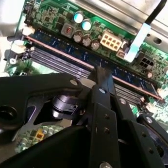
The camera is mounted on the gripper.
Question: Which of the two, the ram seen at [65, 47] or the spot at [131, 125], is further from the camera?
Answer: ram seen at [65, 47]

Question: Is the camera more than 7 cm away from the spot at [99, 75]? (yes/no)
Answer: Yes

Question: distance the spot at [99, 75] and the ram seen at [65, 47]
(in cm) Roughly is fine. Digits only.
Answer: 5

Question: How far is the spot at [145, 10] from where the picture was taken? (in cm) Roughly is fine. Digits only.
Answer: 18

Question: What's the distance to the spot at [144, 58] from the camera position? (in cm) Roughly is fine. Digits only.
Answer: 19

Question: Looking at this photo, what's the depth of the spot at [29, 41]? (in cm) Roughly is fine. Digits only.
Answer: 17

